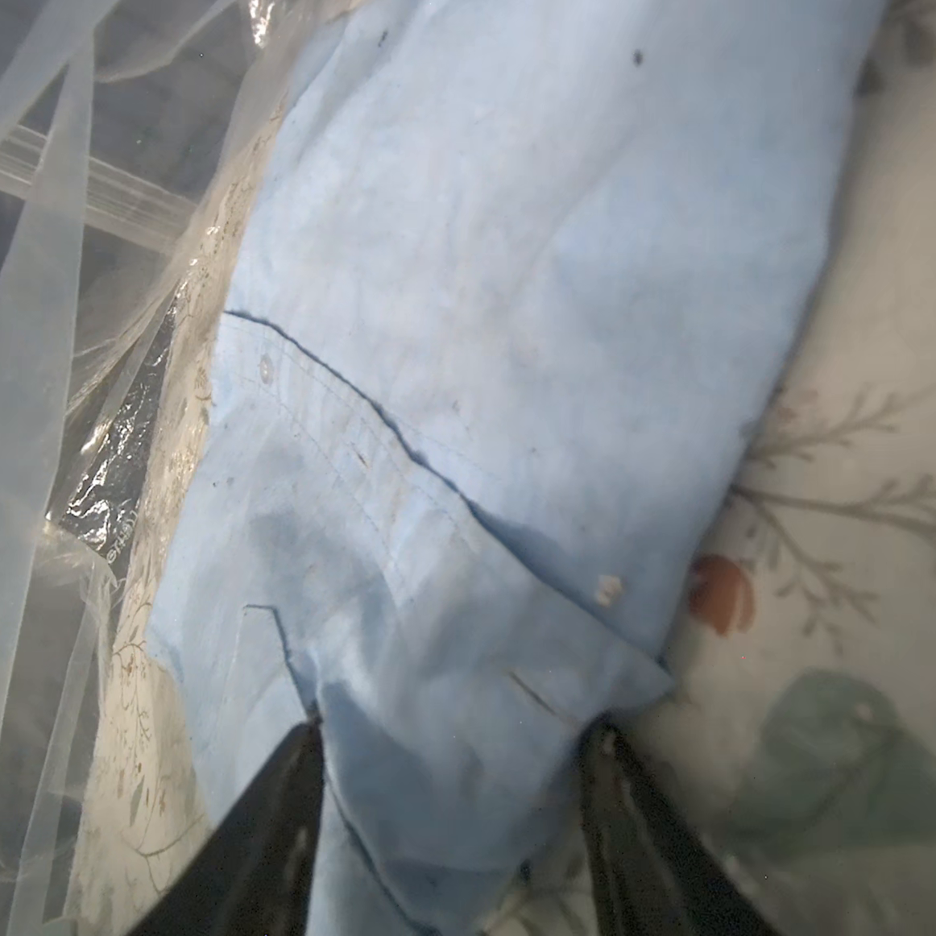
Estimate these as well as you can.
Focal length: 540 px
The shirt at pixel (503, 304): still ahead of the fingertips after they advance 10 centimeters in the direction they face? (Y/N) N
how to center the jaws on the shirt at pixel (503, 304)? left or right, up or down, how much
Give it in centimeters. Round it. The move is 1 centimeter right and 6 centimeters up.
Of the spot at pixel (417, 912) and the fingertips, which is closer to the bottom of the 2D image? The spot at pixel (417, 912) is closer to the bottom edge than the fingertips.
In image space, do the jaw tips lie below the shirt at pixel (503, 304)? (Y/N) Y.
